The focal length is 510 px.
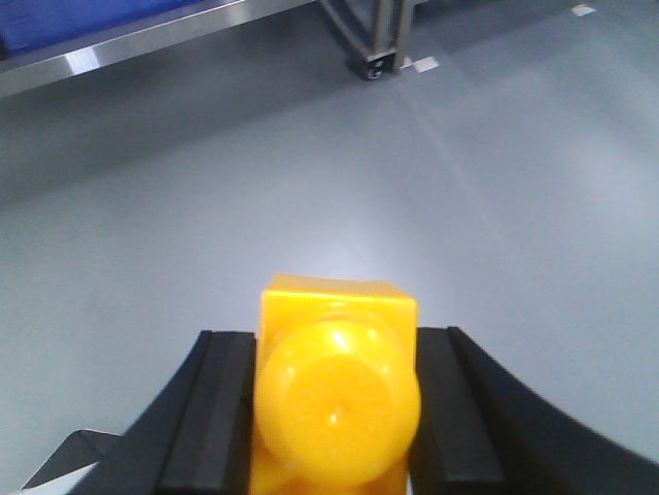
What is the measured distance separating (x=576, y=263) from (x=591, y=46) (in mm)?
788

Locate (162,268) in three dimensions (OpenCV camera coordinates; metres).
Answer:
(-0.393, 0.089, 1.214)

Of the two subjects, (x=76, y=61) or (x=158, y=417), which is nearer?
(x=158, y=417)

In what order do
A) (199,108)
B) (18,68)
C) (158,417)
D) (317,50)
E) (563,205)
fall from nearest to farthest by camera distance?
(158,417) < (18,68) < (563,205) < (199,108) < (317,50)

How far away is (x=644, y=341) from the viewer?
112.8cm

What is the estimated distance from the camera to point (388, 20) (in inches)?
53.85

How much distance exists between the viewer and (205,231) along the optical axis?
1267 mm

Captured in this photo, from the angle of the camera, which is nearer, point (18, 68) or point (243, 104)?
point (18, 68)

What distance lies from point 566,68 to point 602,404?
3.274ft

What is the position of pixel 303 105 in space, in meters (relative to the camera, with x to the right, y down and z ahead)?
(-0.072, -0.366, 1.485)

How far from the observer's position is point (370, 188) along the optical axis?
4.394 feet

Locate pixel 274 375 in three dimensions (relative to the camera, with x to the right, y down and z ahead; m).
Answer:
(-0.010, 0.026, 0.092)

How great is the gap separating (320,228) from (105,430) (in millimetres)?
638

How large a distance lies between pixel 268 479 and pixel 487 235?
123.9cm

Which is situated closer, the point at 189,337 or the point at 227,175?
the point at 189,337

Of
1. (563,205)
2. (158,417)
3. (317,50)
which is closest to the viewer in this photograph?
(158,417)

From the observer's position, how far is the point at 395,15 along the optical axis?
4.512 feet

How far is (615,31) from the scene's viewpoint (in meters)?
1.639

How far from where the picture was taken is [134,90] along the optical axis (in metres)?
1.499

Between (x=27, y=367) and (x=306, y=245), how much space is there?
0.658 metres

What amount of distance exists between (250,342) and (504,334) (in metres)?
1.126

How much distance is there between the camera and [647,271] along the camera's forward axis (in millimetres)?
1213

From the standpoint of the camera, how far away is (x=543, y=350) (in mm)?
1122
